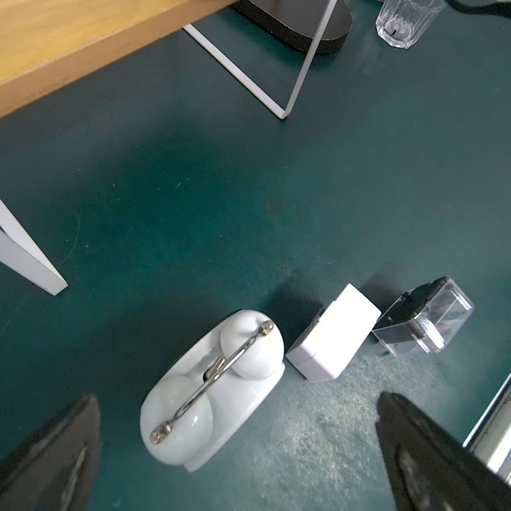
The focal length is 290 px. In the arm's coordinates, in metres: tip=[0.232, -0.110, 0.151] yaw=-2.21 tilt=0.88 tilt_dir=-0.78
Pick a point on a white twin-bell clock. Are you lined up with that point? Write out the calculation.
White twin-bell clock: pixel (213, 388)
Going straight down, the gripper lands at: (225, 399)
Error right in the image ≈ -0.006 m
Error up in the image ≈ 0.004 m
Image right, in the arm's axes = (cos(yaw), sin(yaw)) = (cos(-2.21), sin(-2.21)) = (-0.597, -0.803)
Image up, in the arm's axes = (-sin(yaw), cos(yaw)) = (0.803, -0.597)
Move = error right × image right + error up × image up = -0.006 × (-0.597, -0.803) + 0.004 × (0.803, -0.597) = (0.007, 0.002) m
Goal = tip + move = (0.232, -0.110) + (0.007, 0.002) = (0.239, -0.108) m
Length of the move = √(0.007² + 0.002²) = 0.007 m
Lined up (within 0.02 m)? 0.007 < 0.02, so yes
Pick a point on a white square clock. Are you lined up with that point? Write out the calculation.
White square clock: pixel (334, 340)
Going straight down, the gripper lands at: (225, 399)
Error right in the image ≈ 0.078 m
Error up in the image ≈ 0.031 m
Image right, in the arm's axes = (cos(yaw), sin(yaw)) = (cos(-2.21), sin(-2.21)) = (-0.597, -0.803)
Image up, in the arm's axes = (-sin(yaw), cos(yaw)) = (0.803, -0.597)
Move = error right × image right + error up × image up = 0.078 × (-0.597, -0.803) + 0.031 × (0.803, -0.597) = (-0.022, -0.081) m
Goal = tip + move = (0.232, -0.110) + (-0.022, -0.081) = (0.210, -0.191) m
Length of the move = √((-0.022)² + (-0.081)²) = 0.084 m
Lined up (within 0.02 m)? 0.084 ≥ 0.02, so no
